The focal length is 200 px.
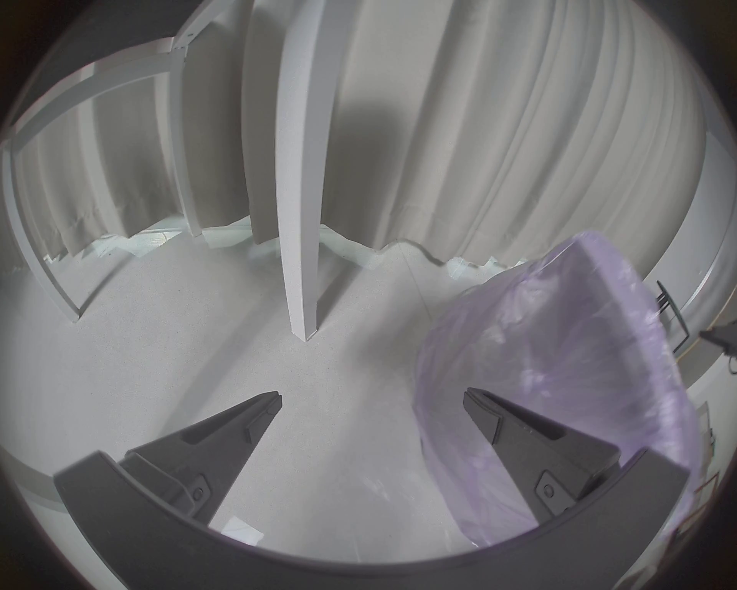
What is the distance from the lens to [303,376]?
23.9 centimetres

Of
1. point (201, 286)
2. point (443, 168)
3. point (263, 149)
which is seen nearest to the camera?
point (263, 149)

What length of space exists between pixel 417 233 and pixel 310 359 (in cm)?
35.8

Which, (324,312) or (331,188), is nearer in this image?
(324,312)

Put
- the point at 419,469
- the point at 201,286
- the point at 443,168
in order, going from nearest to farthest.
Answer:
the point at 419,469
the point at 201,286
the point at 443,168

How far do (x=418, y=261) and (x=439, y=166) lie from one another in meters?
0.214

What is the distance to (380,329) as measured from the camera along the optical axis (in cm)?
31.4

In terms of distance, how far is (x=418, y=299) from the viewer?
379 millimetres

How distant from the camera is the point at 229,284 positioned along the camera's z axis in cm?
30.3

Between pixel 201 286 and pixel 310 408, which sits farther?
pixel 201 286

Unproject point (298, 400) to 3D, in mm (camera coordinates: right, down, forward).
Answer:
(-84, 126, 218)

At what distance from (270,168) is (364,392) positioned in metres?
0.366

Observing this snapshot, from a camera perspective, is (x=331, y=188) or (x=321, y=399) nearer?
(x=321, y=399)

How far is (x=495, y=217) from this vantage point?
1.201ft

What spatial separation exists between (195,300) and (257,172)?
9.07 inches

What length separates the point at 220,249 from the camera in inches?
13.96

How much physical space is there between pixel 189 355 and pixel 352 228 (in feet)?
1.172

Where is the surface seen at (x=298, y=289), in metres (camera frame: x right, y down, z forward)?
(-0.069, -0.007, 0.193)

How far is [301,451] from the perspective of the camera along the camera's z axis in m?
0.180

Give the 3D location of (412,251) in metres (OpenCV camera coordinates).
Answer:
(0.113, -0.113, 0.485)

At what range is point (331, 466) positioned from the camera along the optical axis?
17.7cm

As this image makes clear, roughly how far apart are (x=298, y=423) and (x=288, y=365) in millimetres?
75

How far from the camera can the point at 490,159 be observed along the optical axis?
266 mm
